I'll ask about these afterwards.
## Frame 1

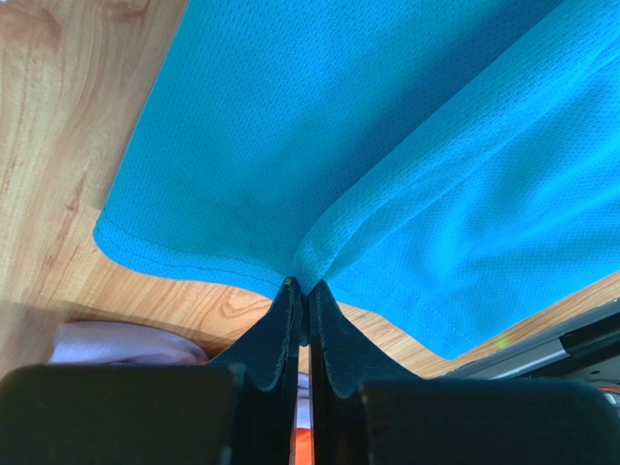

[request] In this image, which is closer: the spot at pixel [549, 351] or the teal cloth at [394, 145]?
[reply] teal cloth at [394, 145]
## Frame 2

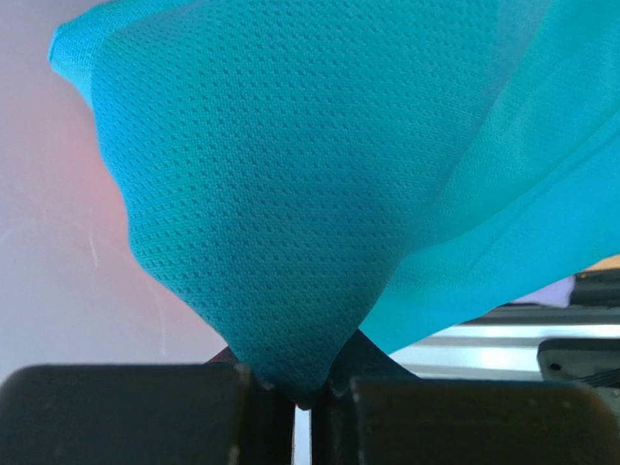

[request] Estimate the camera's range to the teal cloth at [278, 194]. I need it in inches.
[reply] 3.1
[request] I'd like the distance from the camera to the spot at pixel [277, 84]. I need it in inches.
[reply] 3.0
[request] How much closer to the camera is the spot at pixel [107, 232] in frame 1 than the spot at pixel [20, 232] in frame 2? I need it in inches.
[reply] 3.7
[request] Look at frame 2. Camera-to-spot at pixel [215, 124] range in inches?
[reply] 2.9
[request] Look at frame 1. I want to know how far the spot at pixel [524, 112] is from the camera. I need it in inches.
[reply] 4.6
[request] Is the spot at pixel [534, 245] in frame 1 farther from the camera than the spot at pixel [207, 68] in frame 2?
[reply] Yep
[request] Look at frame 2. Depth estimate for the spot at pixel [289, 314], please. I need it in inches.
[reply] 3.2
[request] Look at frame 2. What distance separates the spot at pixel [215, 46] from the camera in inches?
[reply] 2.9
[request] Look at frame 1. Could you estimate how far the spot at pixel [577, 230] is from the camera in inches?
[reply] 6.5
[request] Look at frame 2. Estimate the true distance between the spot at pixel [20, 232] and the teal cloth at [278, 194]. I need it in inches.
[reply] 9.3
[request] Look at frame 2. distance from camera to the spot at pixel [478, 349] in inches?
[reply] 11.3
